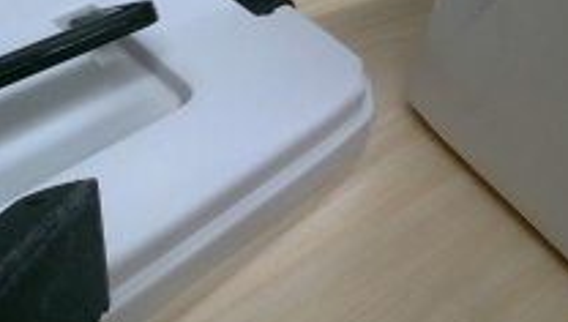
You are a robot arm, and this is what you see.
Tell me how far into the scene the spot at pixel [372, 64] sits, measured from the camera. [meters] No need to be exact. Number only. 0.26
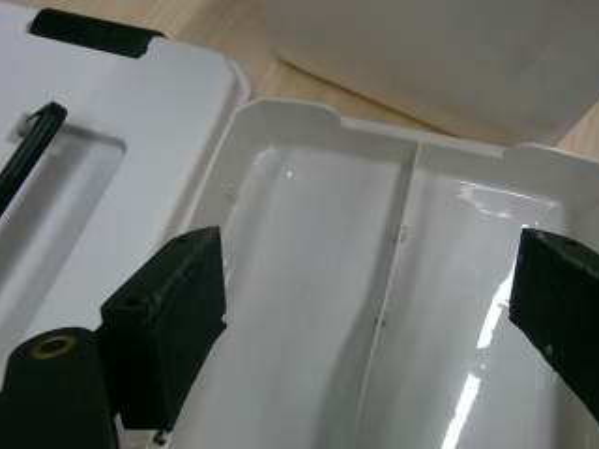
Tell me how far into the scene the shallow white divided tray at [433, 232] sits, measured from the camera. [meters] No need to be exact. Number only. 0.19
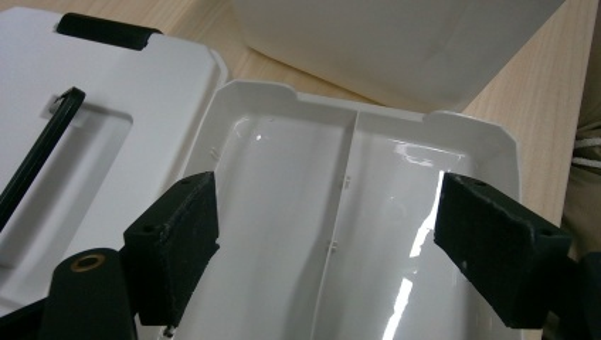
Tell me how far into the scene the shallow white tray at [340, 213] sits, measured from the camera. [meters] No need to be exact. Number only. 0.18
